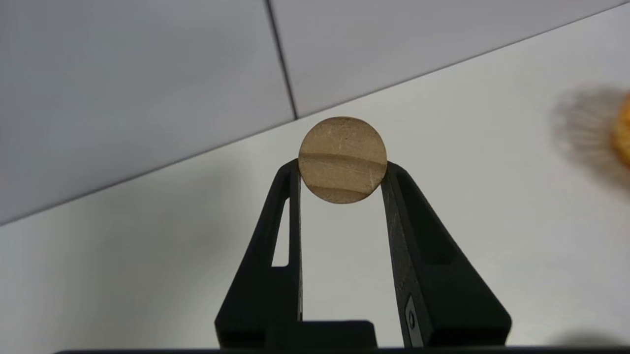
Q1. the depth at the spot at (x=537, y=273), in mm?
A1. About 300 millimetres

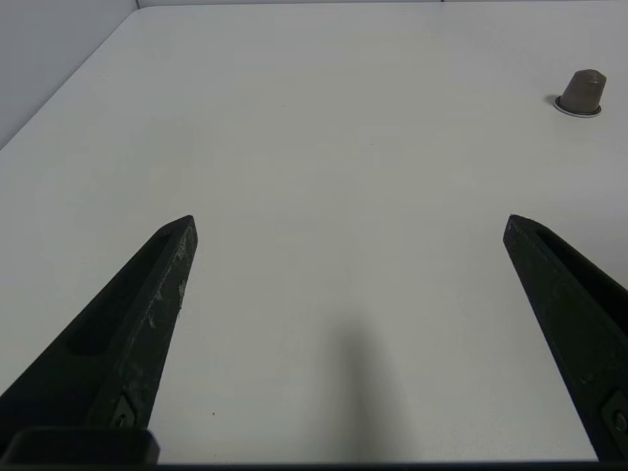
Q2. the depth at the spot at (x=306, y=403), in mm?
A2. About 184 millimetres

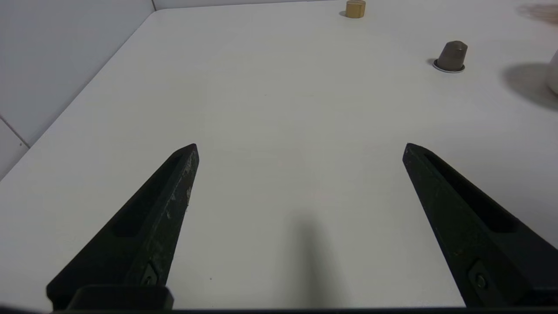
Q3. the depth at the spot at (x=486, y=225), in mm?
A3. About 77 millimetres

